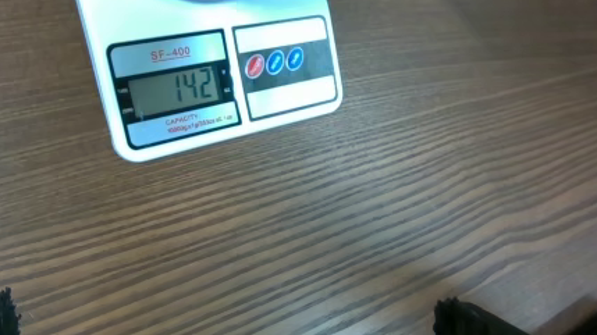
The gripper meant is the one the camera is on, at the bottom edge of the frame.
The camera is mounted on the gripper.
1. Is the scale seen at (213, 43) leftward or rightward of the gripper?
left
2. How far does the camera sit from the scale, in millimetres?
about 253 millimetres
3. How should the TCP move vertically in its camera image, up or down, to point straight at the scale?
up
